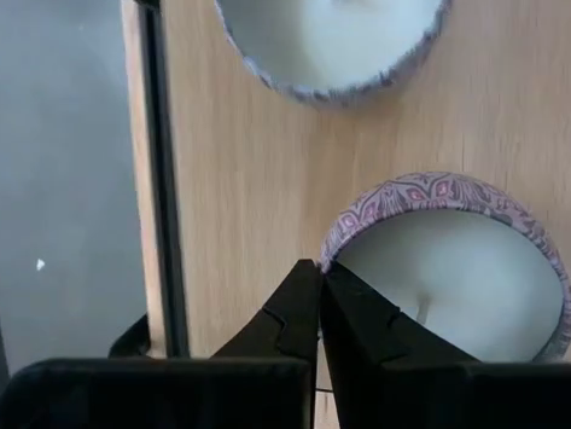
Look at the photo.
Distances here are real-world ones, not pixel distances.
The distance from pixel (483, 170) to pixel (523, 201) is 16 millimeters.
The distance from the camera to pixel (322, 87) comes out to 100 millimeters.
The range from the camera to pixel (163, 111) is 150 millimeters.
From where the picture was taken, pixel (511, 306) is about 106 millimeters away.
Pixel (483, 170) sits 123 millimeters from the camera.
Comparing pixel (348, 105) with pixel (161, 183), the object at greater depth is pixel (161, 183).
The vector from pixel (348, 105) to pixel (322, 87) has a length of 30 millimeters.
